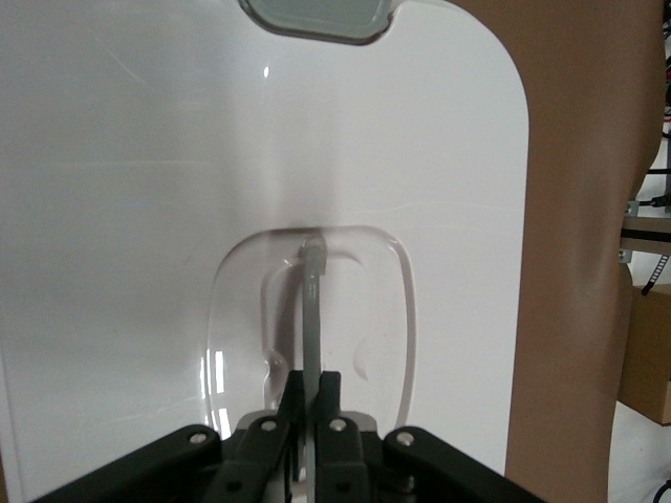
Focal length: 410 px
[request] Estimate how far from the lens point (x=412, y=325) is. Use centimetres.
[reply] 23.6 centimetres
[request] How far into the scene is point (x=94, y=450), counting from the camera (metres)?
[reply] 0.181 metres
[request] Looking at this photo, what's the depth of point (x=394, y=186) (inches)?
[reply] 8.6 inches
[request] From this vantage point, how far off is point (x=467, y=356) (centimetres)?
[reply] 24.5 centimetres
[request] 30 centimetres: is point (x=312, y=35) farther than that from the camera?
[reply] No
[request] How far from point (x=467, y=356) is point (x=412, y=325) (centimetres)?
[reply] 4.2 centimetres
